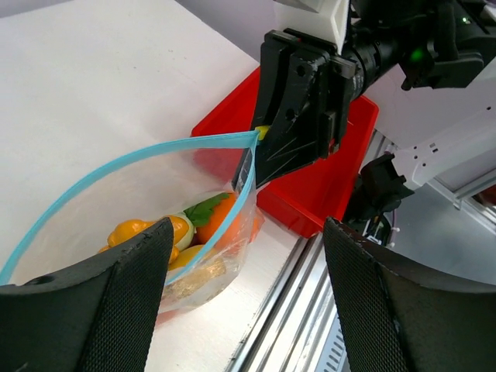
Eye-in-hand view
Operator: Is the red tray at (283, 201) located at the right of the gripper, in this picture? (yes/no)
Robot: Yes.
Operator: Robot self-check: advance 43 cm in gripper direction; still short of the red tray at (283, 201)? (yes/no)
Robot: No.
